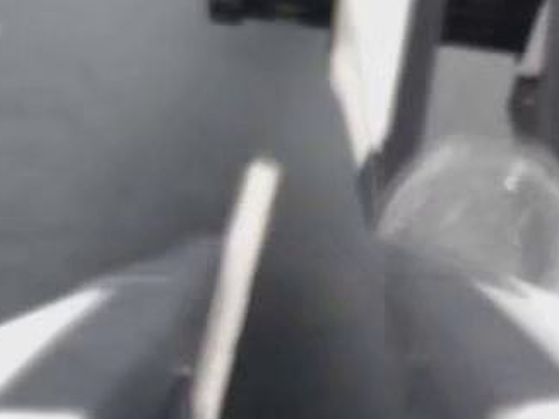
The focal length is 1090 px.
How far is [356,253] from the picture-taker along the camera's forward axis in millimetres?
355

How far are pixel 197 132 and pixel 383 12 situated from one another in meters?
0.154

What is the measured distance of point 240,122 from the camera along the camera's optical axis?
37.8 cm

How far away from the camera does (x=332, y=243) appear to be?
354 mm

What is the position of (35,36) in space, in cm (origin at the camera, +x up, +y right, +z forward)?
(5.9, -8.4, 37.6)

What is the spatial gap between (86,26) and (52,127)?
54 millimetres

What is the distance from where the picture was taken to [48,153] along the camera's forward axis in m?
0.342

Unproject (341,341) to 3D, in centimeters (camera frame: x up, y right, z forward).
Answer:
(-4.0, 1.9, 32.9)

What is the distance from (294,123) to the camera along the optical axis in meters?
0.387

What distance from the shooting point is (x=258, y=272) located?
33.7 cm

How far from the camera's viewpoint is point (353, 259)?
13.88 inches

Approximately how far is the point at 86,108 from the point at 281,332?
101 millimetres

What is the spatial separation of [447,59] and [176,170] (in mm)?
142

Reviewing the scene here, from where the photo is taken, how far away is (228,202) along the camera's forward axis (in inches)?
13.87

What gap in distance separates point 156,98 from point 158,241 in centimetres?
6.3

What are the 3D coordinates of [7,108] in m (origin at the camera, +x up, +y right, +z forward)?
(0.032, -0.086, 0.349)

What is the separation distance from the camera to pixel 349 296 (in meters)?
0.342

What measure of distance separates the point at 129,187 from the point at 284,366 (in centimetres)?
7.6
